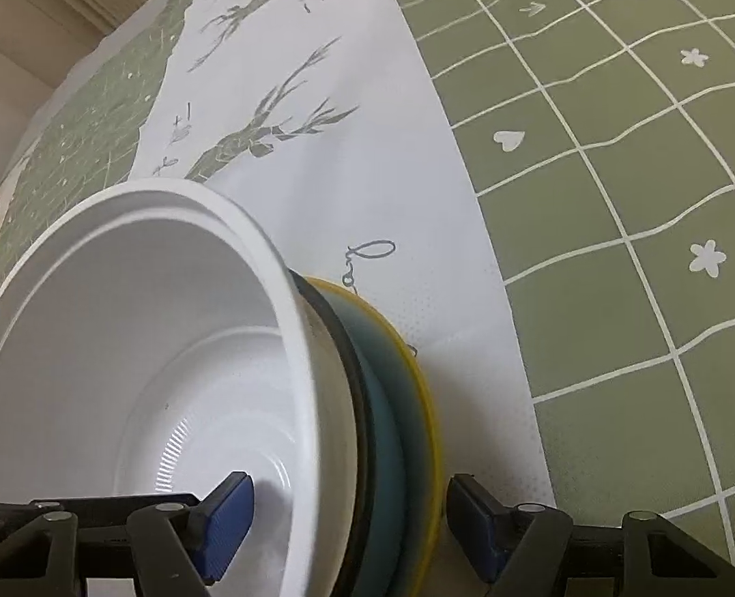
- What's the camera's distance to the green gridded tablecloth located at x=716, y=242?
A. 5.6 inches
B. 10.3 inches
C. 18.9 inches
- A. 5.6 inches
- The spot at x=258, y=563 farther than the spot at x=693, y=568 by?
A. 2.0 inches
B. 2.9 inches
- B. 2.9 inches
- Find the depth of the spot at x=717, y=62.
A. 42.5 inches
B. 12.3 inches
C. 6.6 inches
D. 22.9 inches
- C. 6.6 inches
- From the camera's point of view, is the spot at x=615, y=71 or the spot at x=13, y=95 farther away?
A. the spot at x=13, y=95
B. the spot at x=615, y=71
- A. the spot at x=13, y=95
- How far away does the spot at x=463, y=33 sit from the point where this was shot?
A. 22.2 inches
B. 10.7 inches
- B. 10.7 inches
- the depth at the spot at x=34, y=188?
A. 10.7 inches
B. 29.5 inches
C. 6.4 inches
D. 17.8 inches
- B. 29.5 inches
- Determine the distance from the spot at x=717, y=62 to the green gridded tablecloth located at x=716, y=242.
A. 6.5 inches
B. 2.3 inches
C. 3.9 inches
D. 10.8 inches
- C. 3.9 inches
